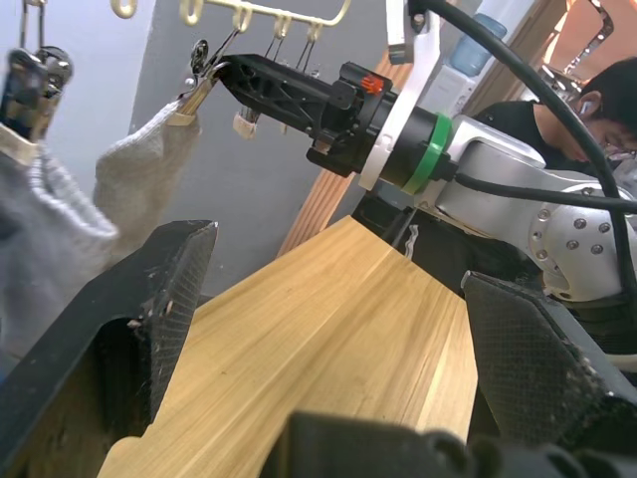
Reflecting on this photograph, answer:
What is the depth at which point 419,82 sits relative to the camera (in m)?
0.179

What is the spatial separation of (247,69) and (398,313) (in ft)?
1.249

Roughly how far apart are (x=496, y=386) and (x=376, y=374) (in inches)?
13.54

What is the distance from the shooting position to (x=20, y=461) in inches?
1.66

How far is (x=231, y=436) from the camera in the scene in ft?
1.044

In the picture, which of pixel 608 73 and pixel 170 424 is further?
pixel 608 73

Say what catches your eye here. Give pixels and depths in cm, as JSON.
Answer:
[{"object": "seated person", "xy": [607, 99], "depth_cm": 82.3}]

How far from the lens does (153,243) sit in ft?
0.248

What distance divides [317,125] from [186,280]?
0.137 metres

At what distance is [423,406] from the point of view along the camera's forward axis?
0.389 meters

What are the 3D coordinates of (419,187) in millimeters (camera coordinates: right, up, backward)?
(52, 26, -203)

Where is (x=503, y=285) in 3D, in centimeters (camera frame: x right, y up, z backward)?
(4.2, -1.1, -8.9)

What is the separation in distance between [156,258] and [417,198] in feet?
0.545

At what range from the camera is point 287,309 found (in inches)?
18.04

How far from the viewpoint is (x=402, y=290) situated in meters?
0.537

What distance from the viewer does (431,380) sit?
1.372 ft

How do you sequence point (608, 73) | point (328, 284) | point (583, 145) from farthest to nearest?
point (608, 73), point (328, 284), point (583, 145)

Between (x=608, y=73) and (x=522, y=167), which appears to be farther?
(x=608, y=73)
